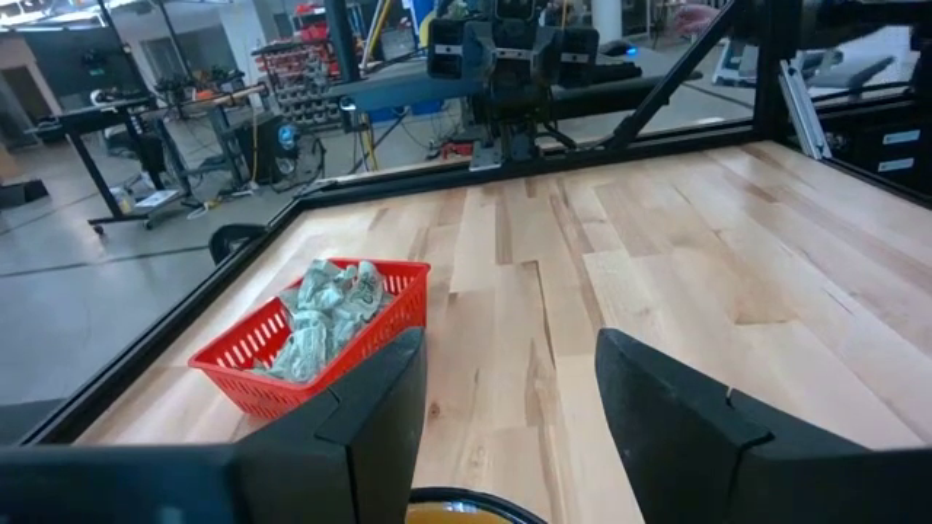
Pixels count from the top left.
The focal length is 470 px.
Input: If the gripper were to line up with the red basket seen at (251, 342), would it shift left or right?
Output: It's left for the red basket seen at (251, 342).
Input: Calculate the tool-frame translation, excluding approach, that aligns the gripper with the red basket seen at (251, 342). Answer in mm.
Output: The gripper should go 178 mm to the left and 122 mm down.
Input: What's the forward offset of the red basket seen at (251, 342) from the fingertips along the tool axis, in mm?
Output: About 220 mm.
